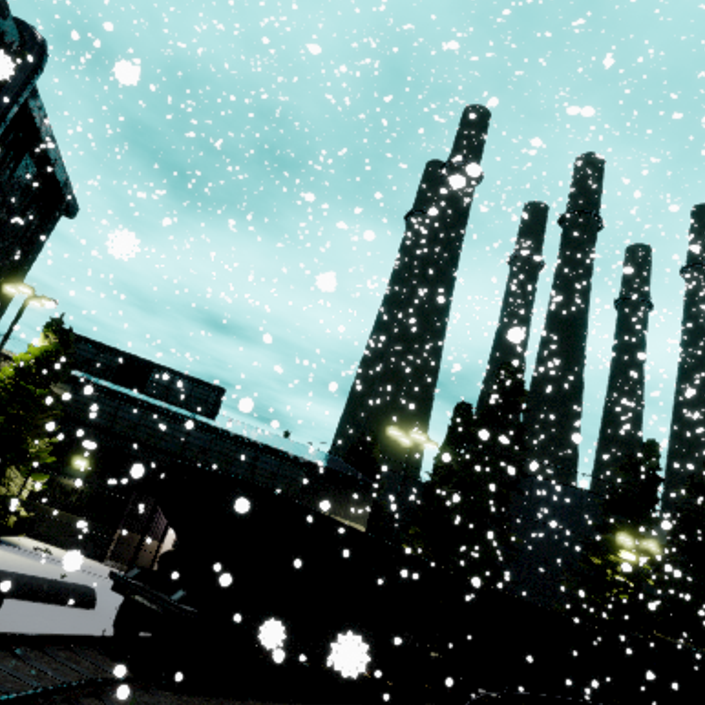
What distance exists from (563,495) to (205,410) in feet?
87.5

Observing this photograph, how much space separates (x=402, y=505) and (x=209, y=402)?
32.9 meters

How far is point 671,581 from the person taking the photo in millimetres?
40286

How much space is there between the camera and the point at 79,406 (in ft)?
99.1

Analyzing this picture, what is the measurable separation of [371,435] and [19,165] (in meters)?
34.7

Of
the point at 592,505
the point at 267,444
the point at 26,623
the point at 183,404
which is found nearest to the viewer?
the point at 26,623

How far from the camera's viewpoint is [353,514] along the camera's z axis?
107 ft

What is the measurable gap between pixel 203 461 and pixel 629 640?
22334mm

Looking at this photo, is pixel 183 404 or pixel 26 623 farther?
pixel 183 404

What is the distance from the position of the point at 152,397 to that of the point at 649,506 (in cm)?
3109

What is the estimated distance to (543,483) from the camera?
4528cm

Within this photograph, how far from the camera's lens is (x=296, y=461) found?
106ft

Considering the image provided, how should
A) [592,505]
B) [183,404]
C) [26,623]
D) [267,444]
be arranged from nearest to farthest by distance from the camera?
[26,623] < [267,444] < [183,404] < [592,505]

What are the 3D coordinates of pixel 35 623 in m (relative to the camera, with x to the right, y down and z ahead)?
(-7.63, 6.38, 14.45)

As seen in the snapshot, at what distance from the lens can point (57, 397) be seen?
26323 mm

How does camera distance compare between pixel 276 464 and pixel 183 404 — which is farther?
pixel 183 404

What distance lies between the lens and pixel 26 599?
53.3 ft

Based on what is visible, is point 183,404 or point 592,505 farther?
point 592,505

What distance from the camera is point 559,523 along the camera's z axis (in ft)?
145

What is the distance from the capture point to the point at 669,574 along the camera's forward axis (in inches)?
1621

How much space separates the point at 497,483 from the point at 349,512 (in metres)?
12.2

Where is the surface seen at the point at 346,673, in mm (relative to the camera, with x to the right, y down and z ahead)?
(-44, 1467, 2936)

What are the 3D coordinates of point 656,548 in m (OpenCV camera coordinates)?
(17.55, 11.10, 36.95)
